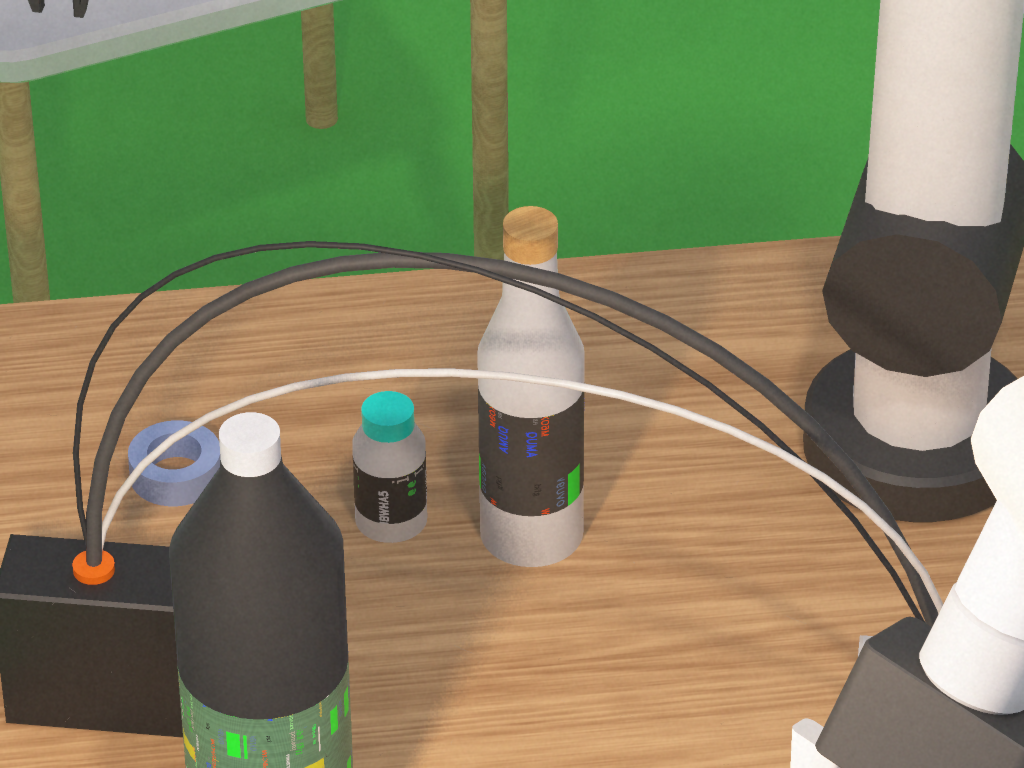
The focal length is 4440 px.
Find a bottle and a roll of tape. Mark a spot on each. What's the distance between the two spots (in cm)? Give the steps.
Bottle: at (389, 470), depth ≈ 253.9 cm
Roll of tape: at (175, 480), depth ≈ 259.0 cm
Offset in the image plane ≈ 12.6 cm
Depth offset = 259.0 − 253.9 = 5.1 cm
Straight-line distance = √(offset in the image plane² + depth offset²) = √(12.6² + 5.1²) = 13.6 cm
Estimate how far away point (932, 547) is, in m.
2.57
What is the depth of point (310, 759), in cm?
228.3
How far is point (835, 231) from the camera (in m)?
3.77
